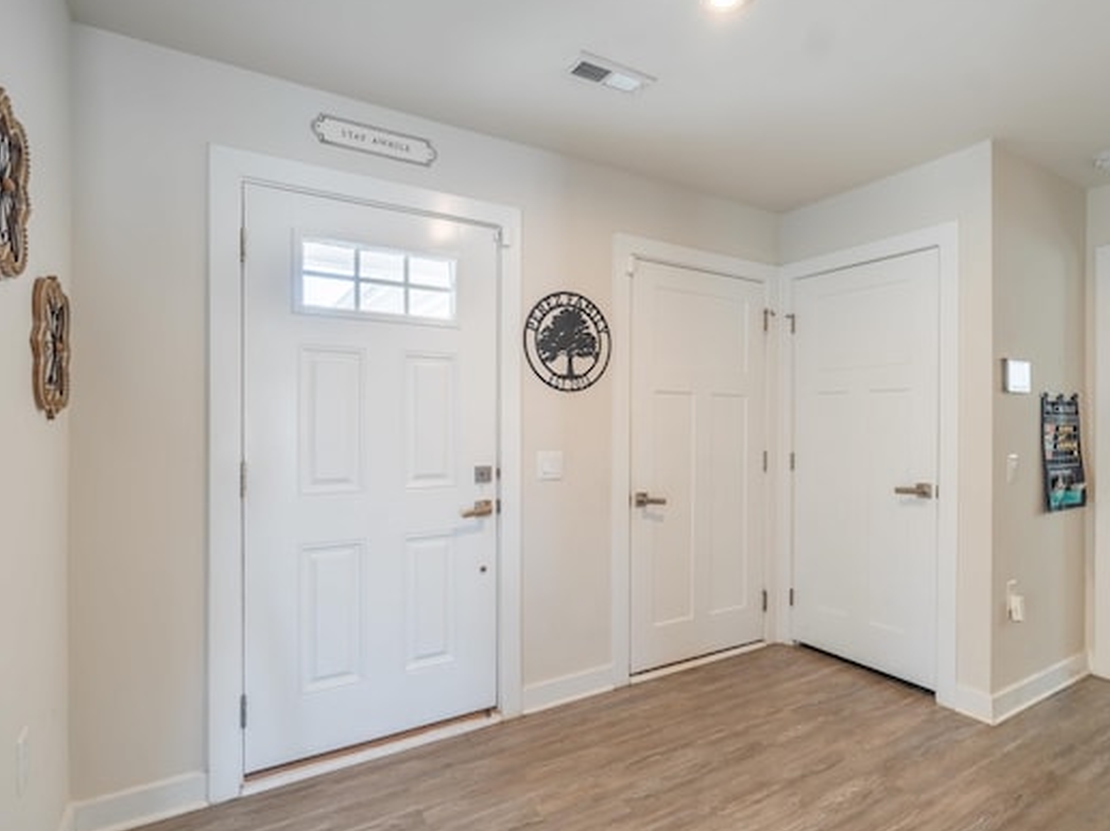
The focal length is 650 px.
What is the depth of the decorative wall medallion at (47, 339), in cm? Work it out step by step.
Edge pixels: (49, 275), (49, 420)
Physical span ~ 38.4 cm
Span in pixels = 420 - 275 = 145 px
Depth = focal length * physical span / span in pixels = 650 * 38.4 / 145 = 172.1 cm
